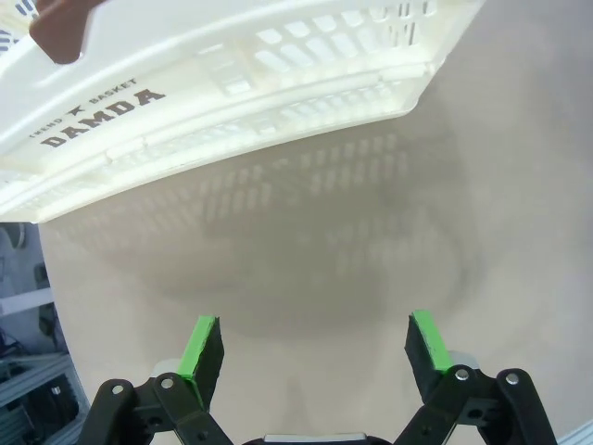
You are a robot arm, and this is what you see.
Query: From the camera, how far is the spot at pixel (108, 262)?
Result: 27.1 centimetres
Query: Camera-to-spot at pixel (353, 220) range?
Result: 24.9 centimetres
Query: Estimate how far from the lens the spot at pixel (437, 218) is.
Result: 24.3 centimetres
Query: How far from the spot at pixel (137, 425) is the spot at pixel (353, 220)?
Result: 20.1 centimetres
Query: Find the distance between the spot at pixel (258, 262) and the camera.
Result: 25.7 centimetres
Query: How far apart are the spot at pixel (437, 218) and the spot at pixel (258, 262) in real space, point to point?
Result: 14.3 centimetres
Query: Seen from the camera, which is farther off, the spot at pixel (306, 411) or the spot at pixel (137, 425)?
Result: the spot at pixel (306, 411)
